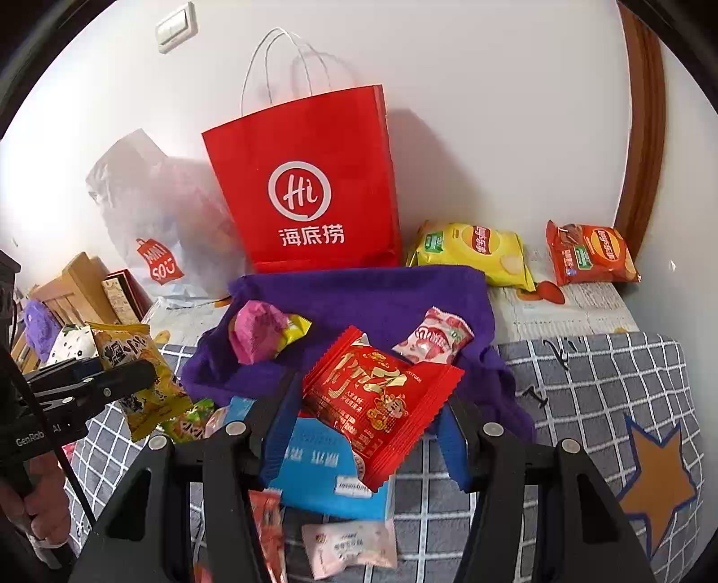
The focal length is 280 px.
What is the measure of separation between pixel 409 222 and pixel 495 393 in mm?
322

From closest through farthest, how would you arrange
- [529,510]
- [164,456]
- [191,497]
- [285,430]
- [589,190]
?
1. [164,456]
2. [285,430]
3. [529,510]
4. [191,497]
5. [589,190]

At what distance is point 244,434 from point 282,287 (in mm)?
343

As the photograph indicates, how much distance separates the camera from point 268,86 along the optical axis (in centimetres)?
30.0

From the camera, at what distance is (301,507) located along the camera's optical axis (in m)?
0.159

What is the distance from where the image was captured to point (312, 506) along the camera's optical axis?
0.514ft

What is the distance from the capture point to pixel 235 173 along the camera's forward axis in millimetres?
305

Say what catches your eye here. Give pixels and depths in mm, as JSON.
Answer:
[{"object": "red snack packet", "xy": [377, 399], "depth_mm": 98}, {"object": "blue pack", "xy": [328, 467], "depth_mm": 175}]

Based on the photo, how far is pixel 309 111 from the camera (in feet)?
0.800

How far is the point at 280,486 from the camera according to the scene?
0.167m

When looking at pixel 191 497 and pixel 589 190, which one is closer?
pixel 191 497

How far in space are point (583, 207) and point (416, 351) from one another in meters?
0.430

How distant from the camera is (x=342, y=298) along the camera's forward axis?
1.263ft

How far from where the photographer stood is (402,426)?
90 millimetres

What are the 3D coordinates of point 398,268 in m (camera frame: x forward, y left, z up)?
(0.369, -0.046, 0.048)

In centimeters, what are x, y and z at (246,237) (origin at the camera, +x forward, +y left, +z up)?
(38.0, 17.7, 10.1)

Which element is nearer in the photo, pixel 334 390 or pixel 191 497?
pixel 334 390

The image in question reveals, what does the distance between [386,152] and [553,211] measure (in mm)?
338
